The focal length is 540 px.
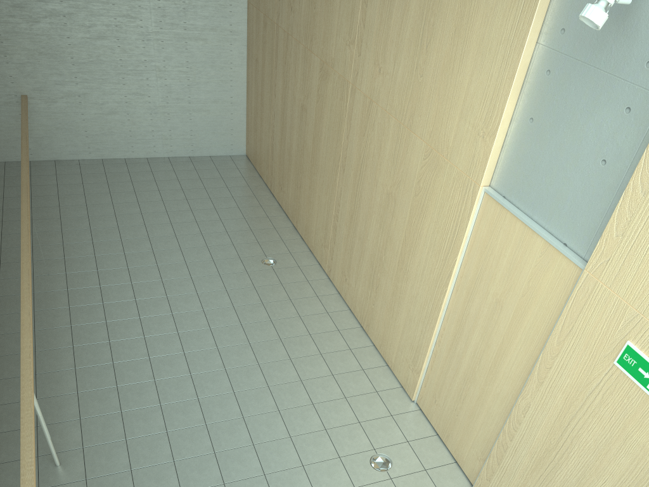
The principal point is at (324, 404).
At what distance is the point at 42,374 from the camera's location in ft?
15.6

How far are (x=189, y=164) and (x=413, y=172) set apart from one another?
16.9 feet

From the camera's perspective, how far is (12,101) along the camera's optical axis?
7181 mm

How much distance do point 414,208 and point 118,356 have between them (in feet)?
9.75

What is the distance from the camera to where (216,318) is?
5607 millimetres

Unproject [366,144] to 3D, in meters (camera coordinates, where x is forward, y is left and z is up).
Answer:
(4.97, -0.39, 2.40)

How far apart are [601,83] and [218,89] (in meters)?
6.75

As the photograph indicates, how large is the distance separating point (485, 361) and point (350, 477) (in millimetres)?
1378

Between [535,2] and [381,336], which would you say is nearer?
[535,2]

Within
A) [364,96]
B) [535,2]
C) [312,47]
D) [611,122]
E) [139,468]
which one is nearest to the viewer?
[611,122]

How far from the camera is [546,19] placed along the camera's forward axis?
2974 mm

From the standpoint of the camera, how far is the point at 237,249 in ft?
21.8

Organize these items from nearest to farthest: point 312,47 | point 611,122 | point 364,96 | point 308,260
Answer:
point 611,122 → point 364,96 → point 312,47 → point 308,260

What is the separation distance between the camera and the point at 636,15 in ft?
8.22

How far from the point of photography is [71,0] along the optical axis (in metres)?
6.70

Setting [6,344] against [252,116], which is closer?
[6,344]

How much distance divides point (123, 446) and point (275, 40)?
545 centimetres

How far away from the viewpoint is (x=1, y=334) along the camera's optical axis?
16.6ft

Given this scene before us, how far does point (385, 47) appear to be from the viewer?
439 centimetres

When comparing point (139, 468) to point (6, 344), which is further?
point (6, 344)

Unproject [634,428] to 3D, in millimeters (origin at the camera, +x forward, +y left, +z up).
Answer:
(2833, -1629, -124)

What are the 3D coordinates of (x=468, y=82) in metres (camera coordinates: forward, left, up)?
(3.54, -0.94, 2.12)

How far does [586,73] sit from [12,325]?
506cm
